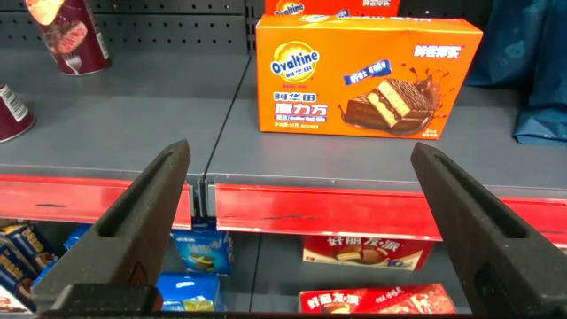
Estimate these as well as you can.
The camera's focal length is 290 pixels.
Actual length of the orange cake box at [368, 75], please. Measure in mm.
174mm end to end.
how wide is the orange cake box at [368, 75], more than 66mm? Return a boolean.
true
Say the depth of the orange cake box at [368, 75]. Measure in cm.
24.8cm or so.
